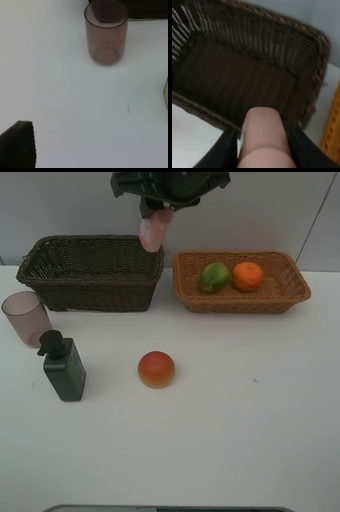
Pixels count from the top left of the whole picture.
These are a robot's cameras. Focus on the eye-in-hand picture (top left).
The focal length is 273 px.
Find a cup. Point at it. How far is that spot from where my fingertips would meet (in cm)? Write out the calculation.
Where the fingertips would meet: at (120, 128), depth ≈ 12.4 cm
Cup: at (106, 32), depth ≈ 40.3 cm
Ahead = object depth - fingertip depth = 40.3 - 12.4 = 27.9 cm
Right of the fingertips ≈ -1.2 cm
Down from the fingertips ≈ -7.3 cm
Total distance = √(ahead² + right² + down²) = √(27.9² + (-1.2)² + (-7.3)²) = 28.9 cm
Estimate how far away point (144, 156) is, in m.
0.374
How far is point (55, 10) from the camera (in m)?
0.558
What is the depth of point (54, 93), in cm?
43.3
